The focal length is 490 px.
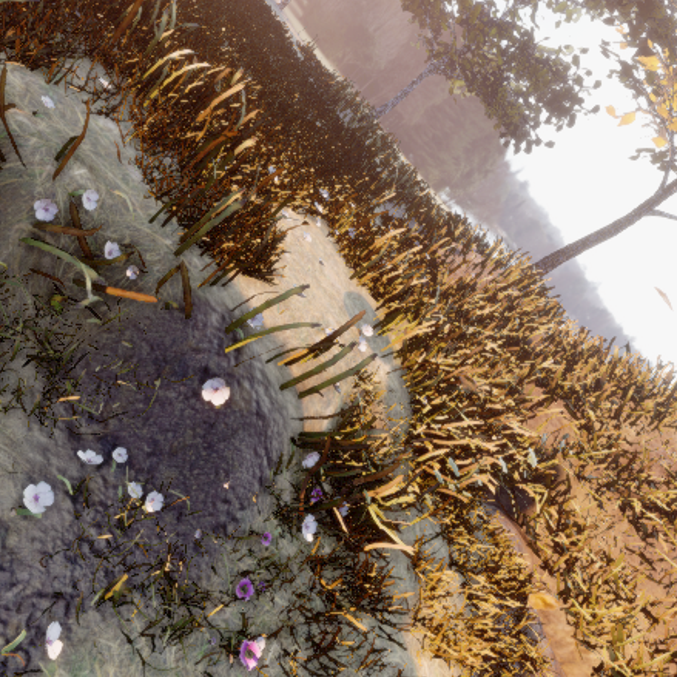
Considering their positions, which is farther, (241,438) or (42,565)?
(241,438)

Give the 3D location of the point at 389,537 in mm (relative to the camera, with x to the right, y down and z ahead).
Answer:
(620, 2569, 6631)

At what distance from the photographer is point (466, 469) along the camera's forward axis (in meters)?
8.85

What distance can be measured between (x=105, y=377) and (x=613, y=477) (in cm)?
1218

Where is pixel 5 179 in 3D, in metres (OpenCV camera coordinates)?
(-3.10, -1.48, 4.23)

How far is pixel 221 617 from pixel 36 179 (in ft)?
14.6

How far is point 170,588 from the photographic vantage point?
4.40m

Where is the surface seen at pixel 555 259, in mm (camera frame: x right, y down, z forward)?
(14092, -5256, 34039)

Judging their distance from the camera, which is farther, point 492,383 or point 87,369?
point 492,383

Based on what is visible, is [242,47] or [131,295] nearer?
[131,295]

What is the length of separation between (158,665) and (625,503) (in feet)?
39.7

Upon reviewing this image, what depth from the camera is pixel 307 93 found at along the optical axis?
1780cm

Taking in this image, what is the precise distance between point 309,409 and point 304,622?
2304mm

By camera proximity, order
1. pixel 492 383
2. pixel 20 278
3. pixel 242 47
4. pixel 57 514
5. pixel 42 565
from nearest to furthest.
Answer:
1. pixel 42 565
2. pixel 57 514
3. pixel 20 278
4. pixel 492 383
5. pixel 242 47

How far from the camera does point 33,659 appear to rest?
3270 millimetres

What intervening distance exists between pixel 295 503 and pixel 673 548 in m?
11.1

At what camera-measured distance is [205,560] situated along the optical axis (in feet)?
15.4

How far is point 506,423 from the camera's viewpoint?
1242 centimetres

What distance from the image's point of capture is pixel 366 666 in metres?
5.25

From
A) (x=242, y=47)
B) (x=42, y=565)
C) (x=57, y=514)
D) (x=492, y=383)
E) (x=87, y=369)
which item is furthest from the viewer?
(x=242, y=47)

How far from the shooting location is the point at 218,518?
15.8 ft

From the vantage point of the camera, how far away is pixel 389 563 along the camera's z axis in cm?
645

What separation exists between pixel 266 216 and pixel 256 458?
12.7 ft
